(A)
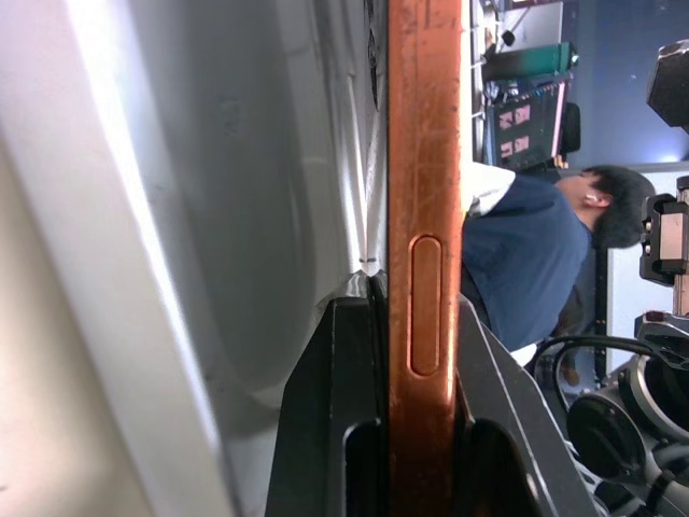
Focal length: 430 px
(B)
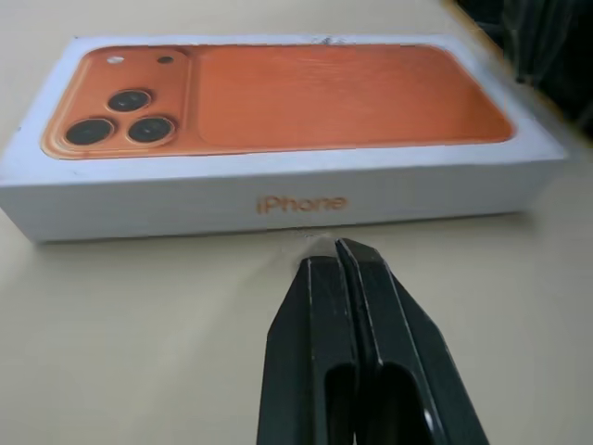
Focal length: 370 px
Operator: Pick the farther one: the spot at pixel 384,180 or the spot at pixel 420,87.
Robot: the spot at pixel 420,87
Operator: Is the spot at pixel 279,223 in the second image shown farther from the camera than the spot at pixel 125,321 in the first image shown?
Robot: yep
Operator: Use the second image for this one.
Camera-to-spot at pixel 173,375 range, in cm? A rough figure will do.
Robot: ~9 cm
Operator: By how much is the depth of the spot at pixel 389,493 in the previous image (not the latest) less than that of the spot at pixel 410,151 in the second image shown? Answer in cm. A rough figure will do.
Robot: 5 cm
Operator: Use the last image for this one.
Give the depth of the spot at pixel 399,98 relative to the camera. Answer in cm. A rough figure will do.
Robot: ~13 cm
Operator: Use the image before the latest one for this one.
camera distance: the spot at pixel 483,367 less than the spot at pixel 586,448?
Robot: yep
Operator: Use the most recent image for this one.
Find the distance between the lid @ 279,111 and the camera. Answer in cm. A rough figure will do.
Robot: ~13 cm
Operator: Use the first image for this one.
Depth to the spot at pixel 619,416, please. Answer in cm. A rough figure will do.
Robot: ~28 cm
